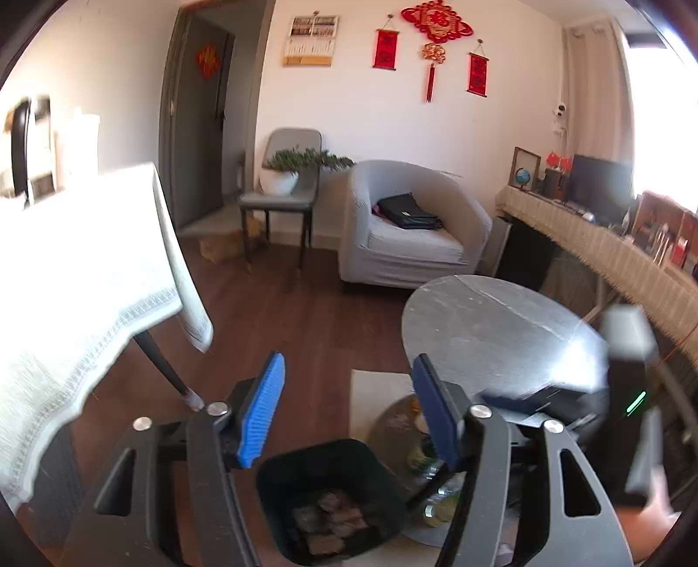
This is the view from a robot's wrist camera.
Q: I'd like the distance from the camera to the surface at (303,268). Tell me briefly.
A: 160 cm.
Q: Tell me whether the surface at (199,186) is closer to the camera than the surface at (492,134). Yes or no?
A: No
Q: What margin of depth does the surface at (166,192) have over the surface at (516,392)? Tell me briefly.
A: By about 149 cm.
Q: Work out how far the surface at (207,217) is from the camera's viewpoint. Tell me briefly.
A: It's roughly 231 cm from the lens.
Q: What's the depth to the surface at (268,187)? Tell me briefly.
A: I'd say 135 cm.
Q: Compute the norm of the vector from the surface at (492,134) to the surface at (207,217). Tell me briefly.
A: Estimated: 254 cm.
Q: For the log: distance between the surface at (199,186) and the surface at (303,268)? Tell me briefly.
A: 153 cm or so.
